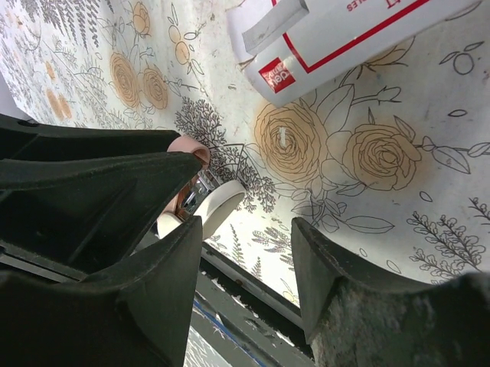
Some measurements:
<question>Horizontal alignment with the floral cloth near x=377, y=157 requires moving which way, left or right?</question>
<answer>Should be right.</answer>
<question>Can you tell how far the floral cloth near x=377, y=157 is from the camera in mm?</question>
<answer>About 109 millimeters.</answer>
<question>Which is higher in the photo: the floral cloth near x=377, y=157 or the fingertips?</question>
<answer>In the photo, the floral cloth near x=377, y=157 appears higher than the fingertips.</answer>
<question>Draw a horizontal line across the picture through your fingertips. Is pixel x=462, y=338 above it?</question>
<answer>No.</answer>
